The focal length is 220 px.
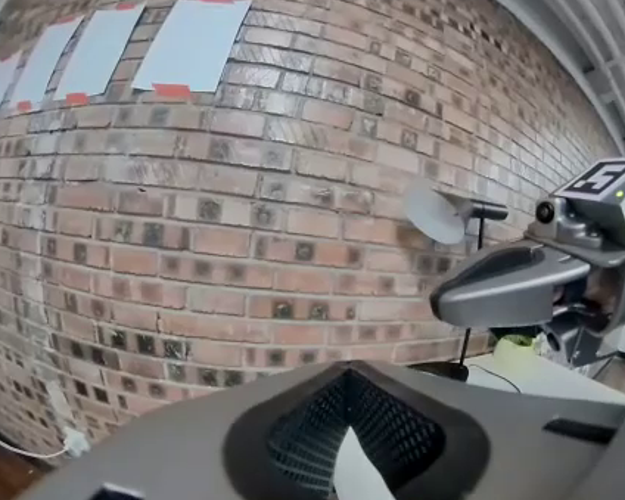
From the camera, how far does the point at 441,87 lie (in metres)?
0.477

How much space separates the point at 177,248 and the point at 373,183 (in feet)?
1.429

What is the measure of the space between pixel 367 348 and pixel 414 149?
1.655 ft

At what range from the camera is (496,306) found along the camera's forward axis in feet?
0.336

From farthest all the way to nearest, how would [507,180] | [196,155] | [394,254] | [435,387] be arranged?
[507,180], [394,254], [196,155], [435,387]

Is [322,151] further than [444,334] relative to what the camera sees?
No

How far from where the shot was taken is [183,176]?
41.7cm

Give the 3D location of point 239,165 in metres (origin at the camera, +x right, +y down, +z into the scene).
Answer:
(-0.150, -0.168, 0.432)

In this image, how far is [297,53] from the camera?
0.421 meters

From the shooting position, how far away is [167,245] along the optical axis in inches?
16.62

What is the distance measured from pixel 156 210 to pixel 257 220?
0.689ft

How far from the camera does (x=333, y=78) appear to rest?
1.438ft

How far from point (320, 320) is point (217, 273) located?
239mm

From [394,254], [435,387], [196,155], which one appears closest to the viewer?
[435,387]

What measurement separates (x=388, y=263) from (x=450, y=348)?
13.70 inches

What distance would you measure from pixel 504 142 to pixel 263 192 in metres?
0.764

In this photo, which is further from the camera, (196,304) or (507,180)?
(507,180)

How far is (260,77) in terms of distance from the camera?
0.417 meters

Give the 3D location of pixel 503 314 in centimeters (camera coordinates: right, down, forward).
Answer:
(11.2, 4.0, 10.1)

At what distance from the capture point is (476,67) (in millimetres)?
489

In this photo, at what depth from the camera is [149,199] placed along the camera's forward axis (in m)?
0.410

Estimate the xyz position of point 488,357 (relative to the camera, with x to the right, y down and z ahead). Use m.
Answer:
(0.556, 0.355, 0.540)

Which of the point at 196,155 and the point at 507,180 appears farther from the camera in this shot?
the point at 507,180
